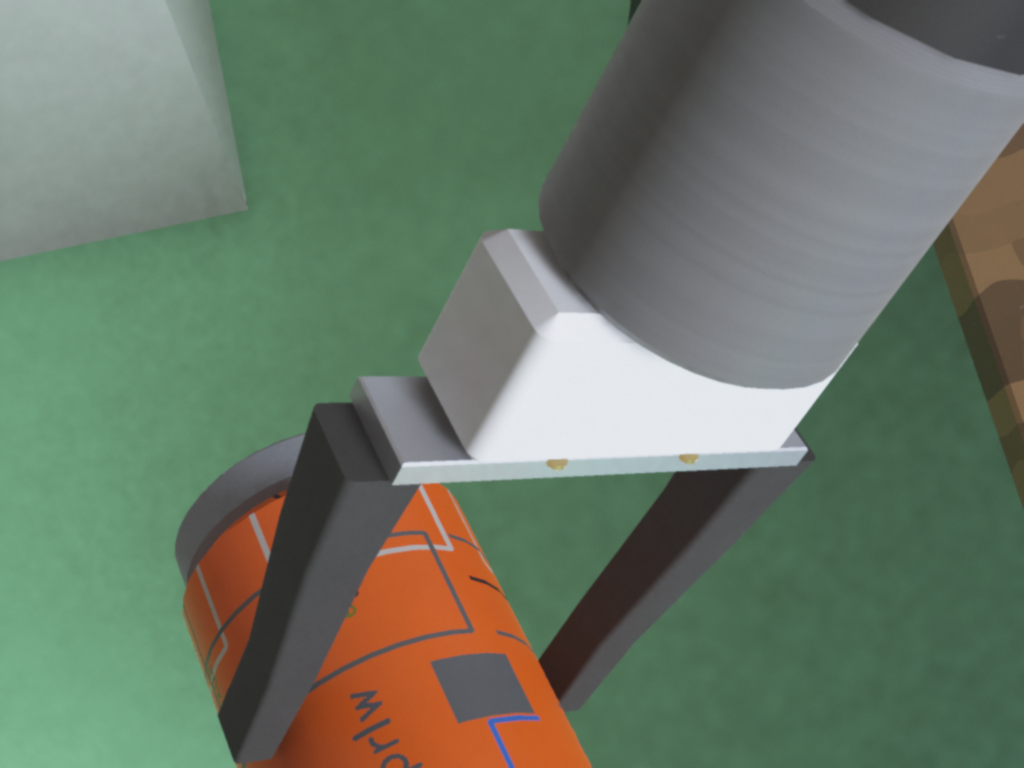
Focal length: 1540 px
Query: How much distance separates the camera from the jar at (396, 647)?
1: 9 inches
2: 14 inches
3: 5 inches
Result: 2: 14 inches
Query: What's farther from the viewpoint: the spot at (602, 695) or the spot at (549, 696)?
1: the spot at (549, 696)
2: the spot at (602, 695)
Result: 2: the spot at (602, 695)
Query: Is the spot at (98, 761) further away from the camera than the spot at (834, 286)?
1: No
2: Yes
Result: 2: Yes
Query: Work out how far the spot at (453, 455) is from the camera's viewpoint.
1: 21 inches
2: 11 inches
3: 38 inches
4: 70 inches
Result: 2: 11 inches
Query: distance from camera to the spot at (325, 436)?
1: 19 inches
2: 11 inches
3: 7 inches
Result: 2: 11 inches
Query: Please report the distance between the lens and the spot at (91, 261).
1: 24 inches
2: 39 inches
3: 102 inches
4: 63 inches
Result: 4: 63 inches
